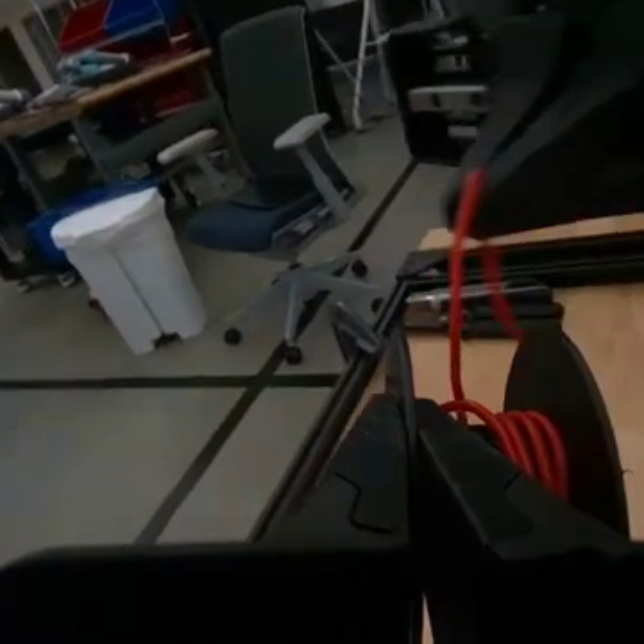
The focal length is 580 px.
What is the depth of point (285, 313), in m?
2.441
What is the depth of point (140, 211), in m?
2.249
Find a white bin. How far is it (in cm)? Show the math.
Pixel: (117, 235)
Edge pixels: (91, 290), (181, 256)
Span in the image = √((181 - 91)² + (290 - 256)²) = 96 px
Actual span ≈ 39.2 cm
Distance from the camera = focal length · actual span / span in the image = 580 · 39.2 / 96 = 236.8 cm
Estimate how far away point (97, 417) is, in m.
2.204
